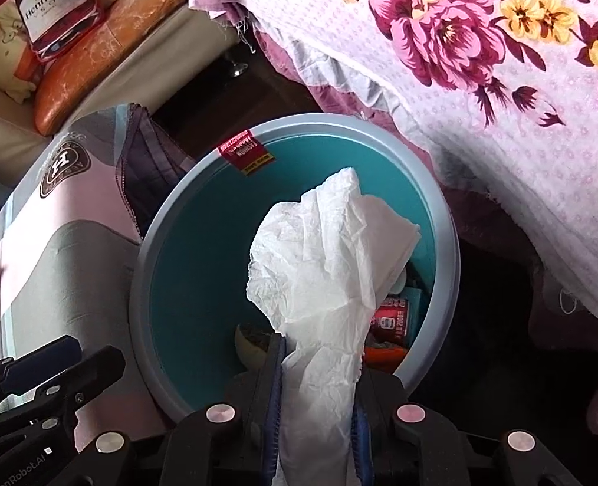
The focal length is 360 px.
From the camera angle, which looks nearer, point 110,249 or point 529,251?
point 110,249

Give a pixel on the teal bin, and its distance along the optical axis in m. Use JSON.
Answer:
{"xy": [154, 252], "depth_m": 0.275}

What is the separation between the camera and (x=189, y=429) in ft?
0.229

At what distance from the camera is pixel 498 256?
0.425 meters

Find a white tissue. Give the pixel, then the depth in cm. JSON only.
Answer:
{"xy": [335, 263], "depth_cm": 11.7}

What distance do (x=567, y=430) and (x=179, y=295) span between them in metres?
0.464

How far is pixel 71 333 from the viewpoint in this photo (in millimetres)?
198

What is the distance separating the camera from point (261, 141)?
0.910 feet

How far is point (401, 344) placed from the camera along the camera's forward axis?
313 mm

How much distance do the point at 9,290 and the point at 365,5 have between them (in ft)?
1.363

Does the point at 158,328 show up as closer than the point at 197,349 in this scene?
Yes

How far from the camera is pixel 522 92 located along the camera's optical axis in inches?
6.69

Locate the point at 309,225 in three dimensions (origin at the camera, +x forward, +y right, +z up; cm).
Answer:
(13.1, 0.4, 0.6)

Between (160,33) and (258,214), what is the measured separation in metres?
0.820

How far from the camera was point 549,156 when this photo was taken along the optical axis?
17.8cm

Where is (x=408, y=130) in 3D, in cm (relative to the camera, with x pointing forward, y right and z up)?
(36.2, 11.6, 12.1)

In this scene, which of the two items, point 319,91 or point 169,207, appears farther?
point 319,91

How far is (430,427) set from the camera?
0.069 metres

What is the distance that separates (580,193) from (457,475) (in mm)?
188
